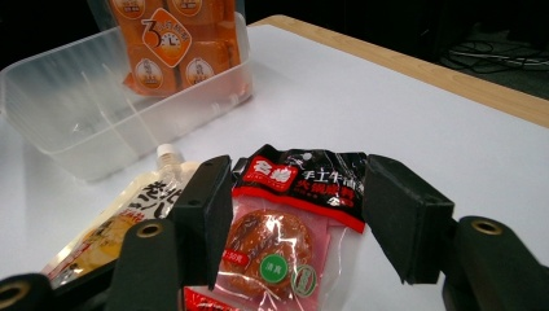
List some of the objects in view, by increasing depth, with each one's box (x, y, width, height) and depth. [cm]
- red snack packet: [216, 196, 114, 114]; 17.4 cm
- black red snack package: [185, 145, 181, 166]; 19.7 cm
- orange snack package: [105, 0, 136, 97]; 31.2 cm
- clear plastic bin: [0, 13, 252, 167]; 34.3 cm

